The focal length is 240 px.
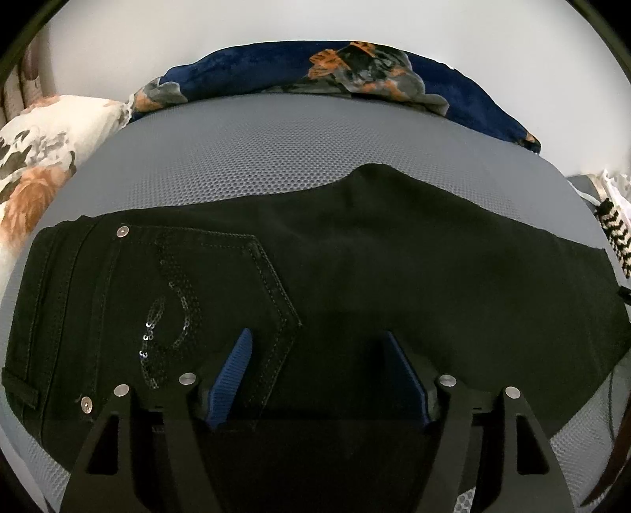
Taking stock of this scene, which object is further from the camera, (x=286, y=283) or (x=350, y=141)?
(x=350, y=141)

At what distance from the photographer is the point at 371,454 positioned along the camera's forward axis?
0.082 metres

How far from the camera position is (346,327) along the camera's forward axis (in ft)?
0.404

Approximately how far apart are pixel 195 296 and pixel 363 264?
9.9 centimetres

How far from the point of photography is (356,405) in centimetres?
10.2

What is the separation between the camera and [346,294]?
133 mm

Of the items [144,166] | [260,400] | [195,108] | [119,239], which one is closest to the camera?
[260,400]

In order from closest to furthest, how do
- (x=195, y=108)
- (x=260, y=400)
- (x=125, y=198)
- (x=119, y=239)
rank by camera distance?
1. (x=260, y=400)
2. (x=119, y=239)
3. (x=125, y=198)
4. (x=195, y=108)

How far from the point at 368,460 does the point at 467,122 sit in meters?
0.566

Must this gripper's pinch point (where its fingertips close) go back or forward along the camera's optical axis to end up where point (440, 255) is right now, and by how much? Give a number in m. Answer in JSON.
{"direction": "forward", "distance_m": 0.022}

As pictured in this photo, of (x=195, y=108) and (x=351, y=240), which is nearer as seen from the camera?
(x=351, y=240)

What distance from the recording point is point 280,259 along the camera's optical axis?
139 millimetres

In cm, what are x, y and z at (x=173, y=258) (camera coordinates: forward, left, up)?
(12.8, 8.5, 0.5)

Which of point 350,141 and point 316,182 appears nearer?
point 316,182

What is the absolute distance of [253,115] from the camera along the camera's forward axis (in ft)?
0.987

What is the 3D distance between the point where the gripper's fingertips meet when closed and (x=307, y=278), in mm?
29

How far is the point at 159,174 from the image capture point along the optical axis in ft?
0.691

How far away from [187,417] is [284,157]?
0.232 meters

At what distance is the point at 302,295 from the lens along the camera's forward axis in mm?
130

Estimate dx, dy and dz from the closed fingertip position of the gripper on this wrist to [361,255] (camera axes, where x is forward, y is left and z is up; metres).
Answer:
(0.017, -0.028, 0.041)

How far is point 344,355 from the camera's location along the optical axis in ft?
0.378

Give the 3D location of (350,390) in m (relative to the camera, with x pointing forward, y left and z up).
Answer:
(0.106, -0.016, -0.060)

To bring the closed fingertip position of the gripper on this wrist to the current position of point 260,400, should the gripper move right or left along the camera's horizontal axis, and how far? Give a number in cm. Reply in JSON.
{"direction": "left", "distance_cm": 2.6}

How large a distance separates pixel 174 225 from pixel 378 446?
0.559 feet

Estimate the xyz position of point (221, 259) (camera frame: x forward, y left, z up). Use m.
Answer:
(0.133, 0.055, 0.004)

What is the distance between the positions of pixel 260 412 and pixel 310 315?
0.185 feet

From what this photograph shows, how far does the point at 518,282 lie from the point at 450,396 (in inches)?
5.90
